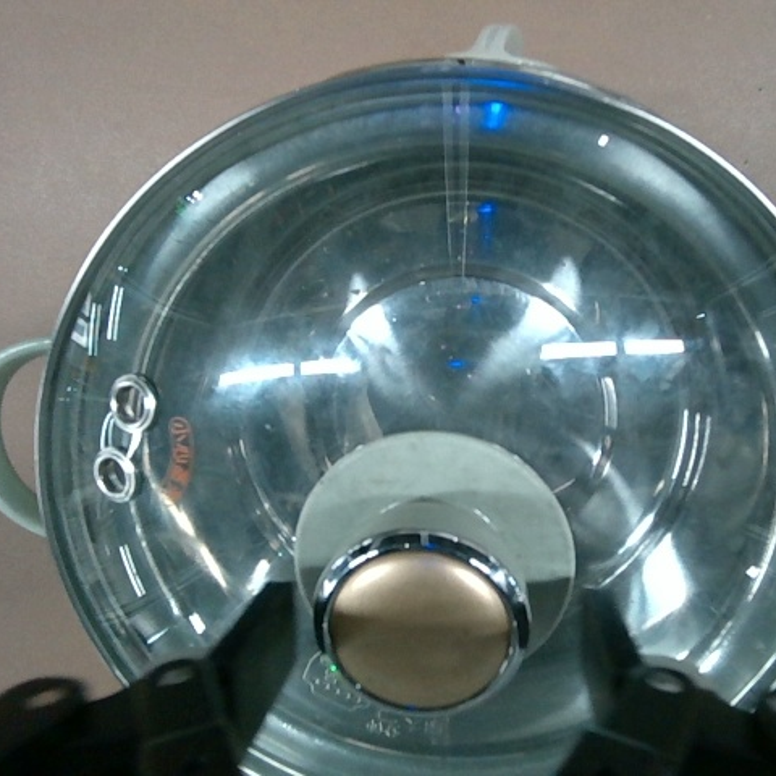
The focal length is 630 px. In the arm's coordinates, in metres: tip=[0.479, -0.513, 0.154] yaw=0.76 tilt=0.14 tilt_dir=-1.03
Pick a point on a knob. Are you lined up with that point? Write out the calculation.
Knob: at (432, 660)
Where the gripper would land: (437, 631)
Offset right in the picture ≈ 0.002 m
Offset up in the picture ≈ 0.016 m (measured in the arm's xy plane; from this camera angle, the point appears below the landing spot)
Picture right, in the arm's axes = (cos(yaw), sin(yaw)) = (cos(0.76), sin(0.76)) = (0.725, 0.689)
Picture up, in the arm's axes = (-sin(yaw), cos(yaw)) = (-0.689, 0.725)
Move = offset right × picture right + offset up × picture up = 0.002 × (0.725, 0.689) + 0.016 × (-0.689, 0.725) = (-0.010, 0.013) m
Goal = tip + move = (0.479, -0.513) + (-0.010, 0.013) = (0.469, -0.500) m
Length of the move = √((-0.010)² + 0.013²) = 0.016 m
Lined up (within 0.02 m)? 0.016 < 0.02, so yes
